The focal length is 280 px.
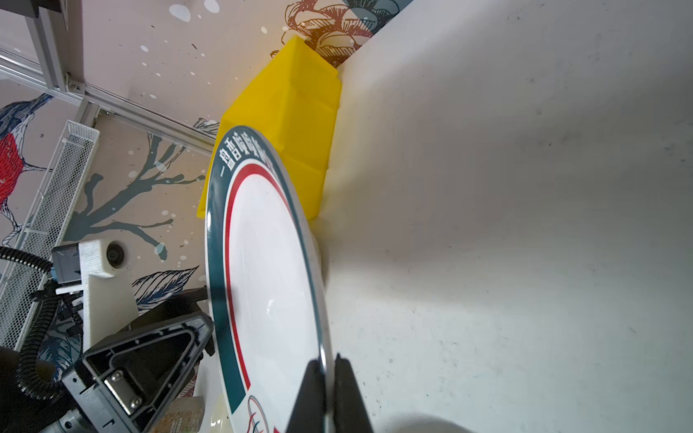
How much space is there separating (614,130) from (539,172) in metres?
0.043

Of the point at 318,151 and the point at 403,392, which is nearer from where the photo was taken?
the point at 403,392

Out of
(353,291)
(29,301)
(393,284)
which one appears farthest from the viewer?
(29,301)

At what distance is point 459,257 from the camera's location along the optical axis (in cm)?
23.7

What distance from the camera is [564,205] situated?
0.194m

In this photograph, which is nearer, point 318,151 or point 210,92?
point 318,151

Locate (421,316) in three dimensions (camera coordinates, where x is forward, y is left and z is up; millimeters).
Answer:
(250, -65, -82)

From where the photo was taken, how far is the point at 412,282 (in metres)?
0.265

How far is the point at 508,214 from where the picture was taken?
0.715 feet

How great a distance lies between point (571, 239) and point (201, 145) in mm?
824

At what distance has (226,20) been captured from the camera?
17.36 inches

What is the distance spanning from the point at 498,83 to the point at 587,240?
141 mm

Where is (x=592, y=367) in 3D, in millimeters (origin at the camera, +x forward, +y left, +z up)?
(166, -138, -79)

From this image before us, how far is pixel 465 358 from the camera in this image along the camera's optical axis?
0.215m

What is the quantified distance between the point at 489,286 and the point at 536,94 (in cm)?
14.3

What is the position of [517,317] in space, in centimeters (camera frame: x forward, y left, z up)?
(19.7, -11.6, -6.4)

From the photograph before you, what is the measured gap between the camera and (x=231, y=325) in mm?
201

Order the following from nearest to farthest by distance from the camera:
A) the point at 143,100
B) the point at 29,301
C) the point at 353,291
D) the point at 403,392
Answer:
the point at 403,392
the point at 353,291
the point at 29,301
the point at 143,100

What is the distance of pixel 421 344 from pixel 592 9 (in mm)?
269

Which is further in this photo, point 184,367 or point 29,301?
point 29,301

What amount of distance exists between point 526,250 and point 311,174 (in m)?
0.267

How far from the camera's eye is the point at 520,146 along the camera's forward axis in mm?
223

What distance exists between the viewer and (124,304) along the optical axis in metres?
0.219
